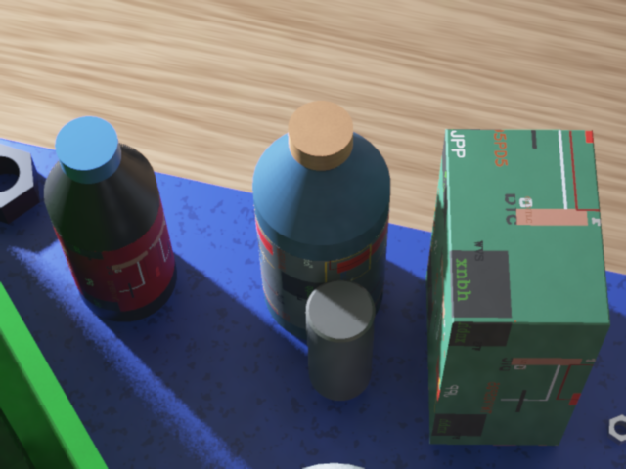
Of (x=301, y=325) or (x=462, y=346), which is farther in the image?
(x=301, y=325)

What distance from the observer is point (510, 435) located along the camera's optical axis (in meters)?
0.72

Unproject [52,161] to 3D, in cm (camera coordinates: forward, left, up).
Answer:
(82.5, 15.5, 4.3)

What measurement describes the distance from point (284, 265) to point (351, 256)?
3.7 centimetres

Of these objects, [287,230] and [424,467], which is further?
[424,467]

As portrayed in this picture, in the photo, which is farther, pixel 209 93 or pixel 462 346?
pixel 209 93

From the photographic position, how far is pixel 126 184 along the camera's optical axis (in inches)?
26.71

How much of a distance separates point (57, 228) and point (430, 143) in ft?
2.95

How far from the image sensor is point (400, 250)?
79.4 centimetres

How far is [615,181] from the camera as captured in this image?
1.53m

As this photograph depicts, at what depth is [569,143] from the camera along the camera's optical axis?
64.0 cm

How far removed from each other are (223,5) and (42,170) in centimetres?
85.8

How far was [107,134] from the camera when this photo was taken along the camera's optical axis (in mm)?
662

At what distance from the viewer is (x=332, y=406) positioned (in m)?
0.75

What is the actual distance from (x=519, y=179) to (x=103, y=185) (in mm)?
200

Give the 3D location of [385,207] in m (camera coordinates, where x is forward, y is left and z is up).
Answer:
(0.673, -0.035, 0.013)

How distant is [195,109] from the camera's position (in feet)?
5.17
